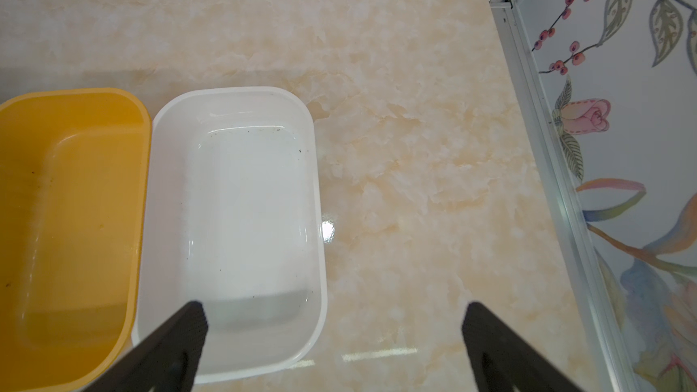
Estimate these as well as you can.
**Question:** Side offset from my fingertips to the yellow box @ <60, 95>? Roughly is fine.
**Answer:** 0.28 m left

**Question:** Is the white box @ <233, 90> left or right of the gripper, and by how much? Roughly is fine.
**Answer:** 0.11 m left

**Question:** Tell me the along-axis distance from the gripper's tips to the yellow box @ <60, 95>. Roughly is fine.
**Answer:** 0.21 m

**Question:** need the TCP aimed at the yellow box @ <60, 95>, camera frame up or down?
**Answer:** up

